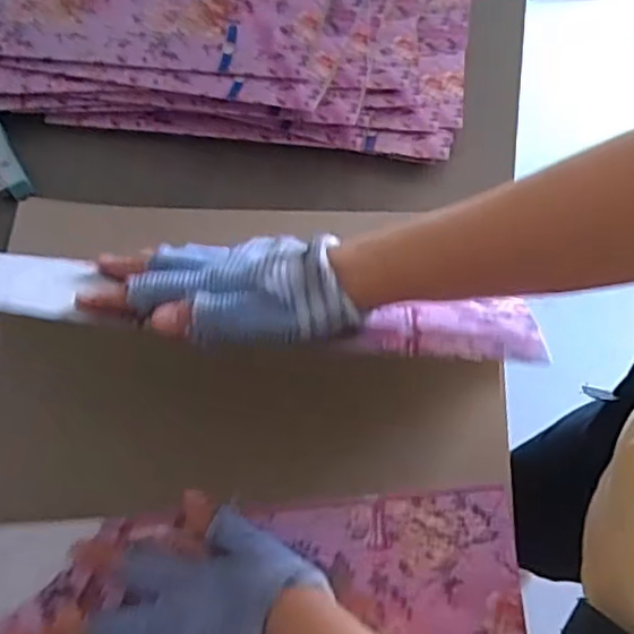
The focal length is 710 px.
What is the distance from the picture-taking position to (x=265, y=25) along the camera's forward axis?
654 millimetres

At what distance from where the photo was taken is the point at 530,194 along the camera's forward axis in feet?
1.274

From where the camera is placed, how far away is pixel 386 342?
408 mm

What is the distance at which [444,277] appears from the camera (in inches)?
15.93

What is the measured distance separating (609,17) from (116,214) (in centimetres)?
174.1

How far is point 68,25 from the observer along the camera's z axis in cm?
68.2

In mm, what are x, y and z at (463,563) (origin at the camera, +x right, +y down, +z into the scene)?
(87, 145, 414)

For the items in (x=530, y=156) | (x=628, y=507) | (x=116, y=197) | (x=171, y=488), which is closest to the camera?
(x=628, y=507)

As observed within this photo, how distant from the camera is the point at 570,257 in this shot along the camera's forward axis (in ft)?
1.295

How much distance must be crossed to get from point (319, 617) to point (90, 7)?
59.9cm

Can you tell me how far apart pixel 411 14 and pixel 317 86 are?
0.179m

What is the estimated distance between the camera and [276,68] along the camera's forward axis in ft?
2.080

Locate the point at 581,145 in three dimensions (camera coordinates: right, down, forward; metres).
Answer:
(0.817, -0.530, 2.115)

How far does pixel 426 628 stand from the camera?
405 mm

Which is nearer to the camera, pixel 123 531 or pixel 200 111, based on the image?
pixel 123 531

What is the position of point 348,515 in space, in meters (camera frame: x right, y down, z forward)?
(0.020, 0.121, 0.434)

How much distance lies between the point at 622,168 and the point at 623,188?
0.45 inches

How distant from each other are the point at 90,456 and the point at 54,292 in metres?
0.328

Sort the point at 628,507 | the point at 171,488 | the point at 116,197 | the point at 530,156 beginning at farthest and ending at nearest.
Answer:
the point at 530,156 → the point at 171,488 → the point at 116,197 → the point at 628,507

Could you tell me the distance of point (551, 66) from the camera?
1.946 meters

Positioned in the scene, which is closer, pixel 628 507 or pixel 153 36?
pixel 628 507

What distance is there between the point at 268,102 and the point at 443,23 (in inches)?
9.00

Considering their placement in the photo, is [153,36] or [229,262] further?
[153,36]
